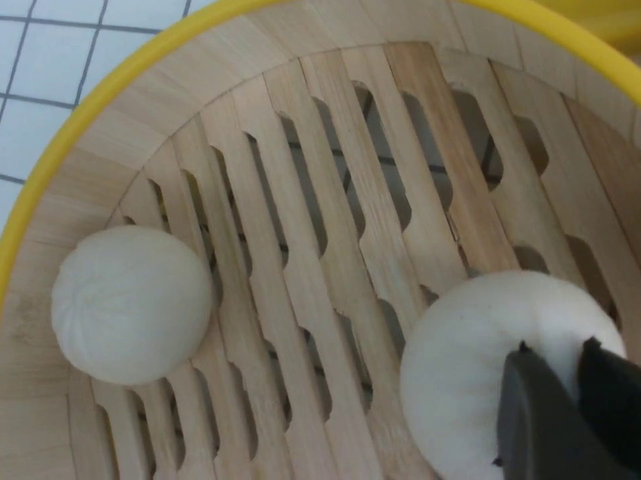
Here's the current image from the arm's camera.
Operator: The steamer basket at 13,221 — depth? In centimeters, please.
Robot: 20.1 centimeters
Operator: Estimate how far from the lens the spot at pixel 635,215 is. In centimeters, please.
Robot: 16.1 centimeters
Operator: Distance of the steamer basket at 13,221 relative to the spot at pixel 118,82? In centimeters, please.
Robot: 5.8 centimeters
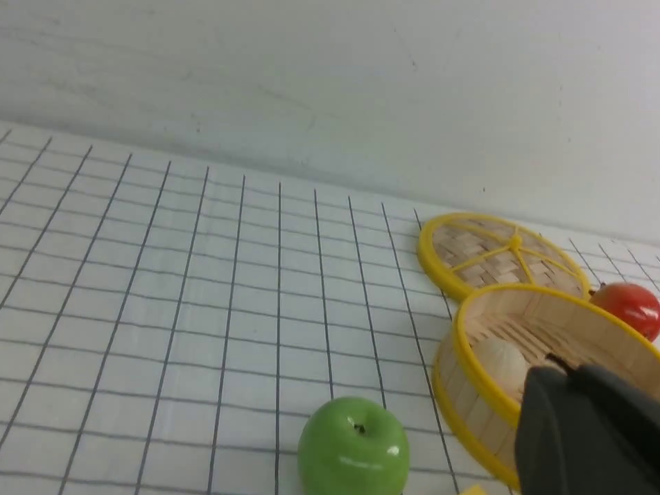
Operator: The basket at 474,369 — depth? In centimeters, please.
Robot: 50.8 centimeters
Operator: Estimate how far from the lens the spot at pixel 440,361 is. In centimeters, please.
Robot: 56.9 centimeters
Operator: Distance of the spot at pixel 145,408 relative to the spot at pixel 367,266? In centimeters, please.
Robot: 32.2 centimeters
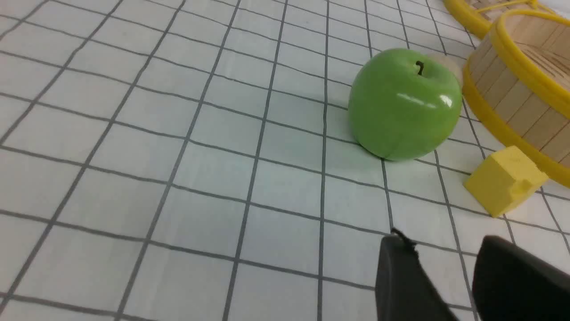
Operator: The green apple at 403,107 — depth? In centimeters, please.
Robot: 26.9 centimeters
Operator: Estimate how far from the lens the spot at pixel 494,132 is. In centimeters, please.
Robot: 36.9 centimeters
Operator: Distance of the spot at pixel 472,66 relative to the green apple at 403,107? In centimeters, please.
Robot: 18.5 centimeters
